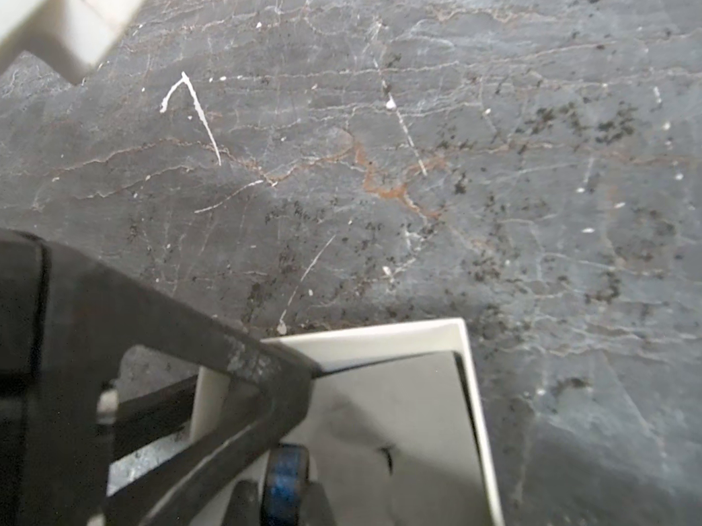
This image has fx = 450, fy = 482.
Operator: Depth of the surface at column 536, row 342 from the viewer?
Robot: Approx. 13.7cm
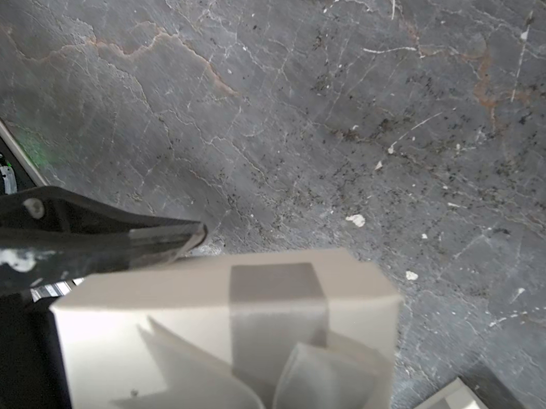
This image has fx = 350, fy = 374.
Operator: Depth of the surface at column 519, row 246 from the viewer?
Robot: Approx. 24.1cm
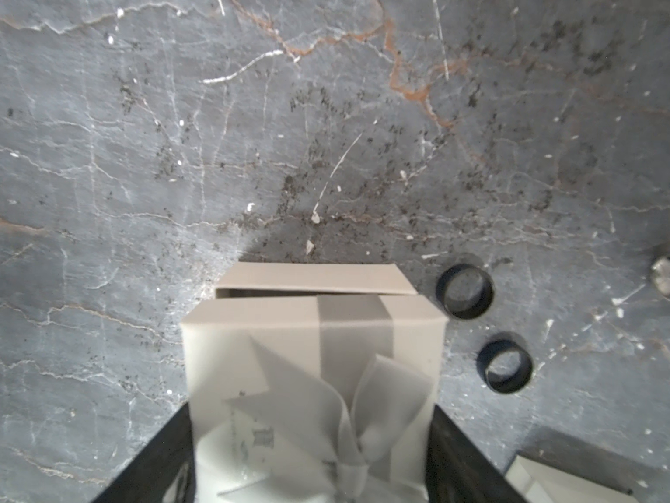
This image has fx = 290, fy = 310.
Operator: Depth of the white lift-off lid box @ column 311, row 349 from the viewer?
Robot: Approx. 7.6cm
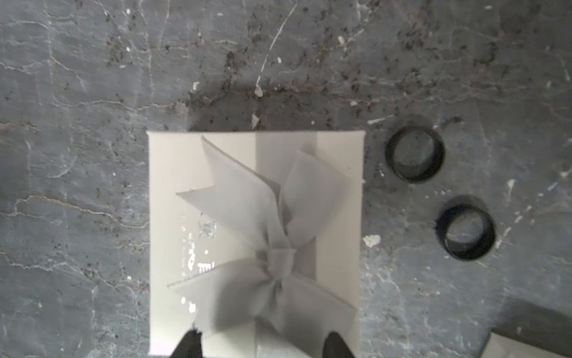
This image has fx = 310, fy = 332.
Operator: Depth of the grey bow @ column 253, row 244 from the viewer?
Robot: Approx. 10.2cm
